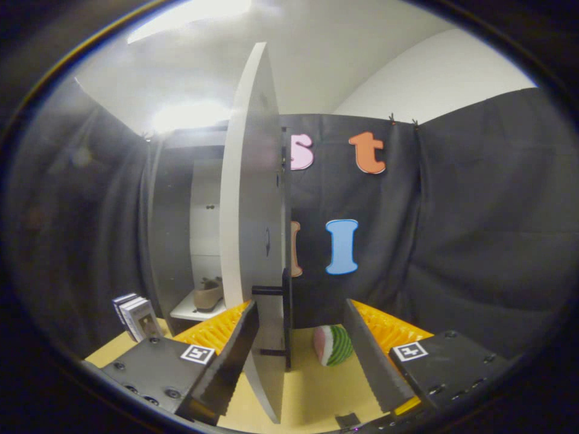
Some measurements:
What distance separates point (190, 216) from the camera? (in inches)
around 29.8 inches
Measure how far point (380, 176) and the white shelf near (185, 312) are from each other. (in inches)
around 41.6 inches
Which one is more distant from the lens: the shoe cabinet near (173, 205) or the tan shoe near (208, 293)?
the shoe cabinet
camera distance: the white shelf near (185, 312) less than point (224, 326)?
no
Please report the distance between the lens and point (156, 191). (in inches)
around 20.4 inches
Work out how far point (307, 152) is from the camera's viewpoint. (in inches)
around 36.0 inches
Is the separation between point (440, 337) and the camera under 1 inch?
no
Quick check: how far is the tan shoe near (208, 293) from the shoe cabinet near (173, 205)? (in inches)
around 14.5 inches
